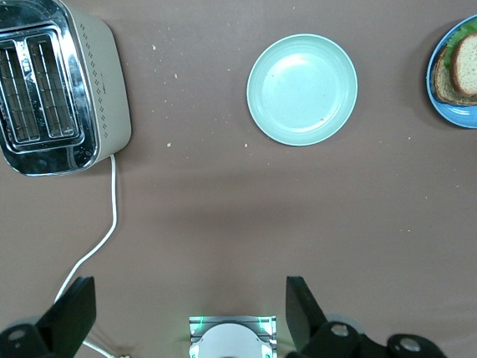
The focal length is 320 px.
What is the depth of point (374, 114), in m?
0.607
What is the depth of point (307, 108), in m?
0.606
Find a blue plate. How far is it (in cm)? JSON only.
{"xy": [448, 107], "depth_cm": 58.8}
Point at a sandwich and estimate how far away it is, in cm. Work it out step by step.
Location: (458, 68)
Edge pixels: (454, 32), (454, 104)
Size in pixels = 104 - 32 = 72 px
Real size: about 12.4 cm
Depth = focal length * real size / size in pixels = 320 * 12.4 / 72 = 55.1 cm
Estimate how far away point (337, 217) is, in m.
0.657
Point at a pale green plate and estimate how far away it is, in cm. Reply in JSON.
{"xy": [301, 89], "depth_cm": 59.9}
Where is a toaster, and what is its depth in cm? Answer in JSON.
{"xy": [47, 82], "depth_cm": 46.1}
